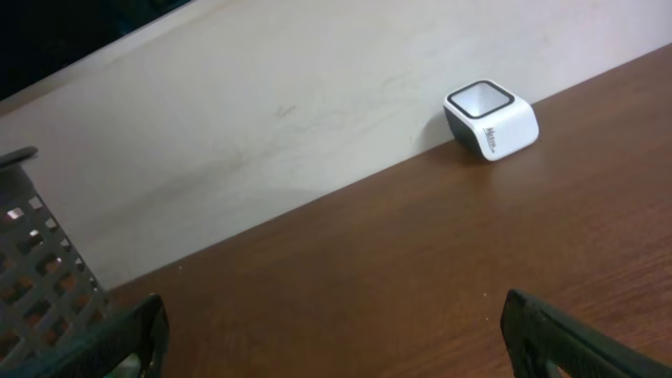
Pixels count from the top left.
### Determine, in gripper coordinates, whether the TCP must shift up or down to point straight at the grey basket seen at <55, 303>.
down

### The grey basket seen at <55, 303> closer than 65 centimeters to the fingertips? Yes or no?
yes

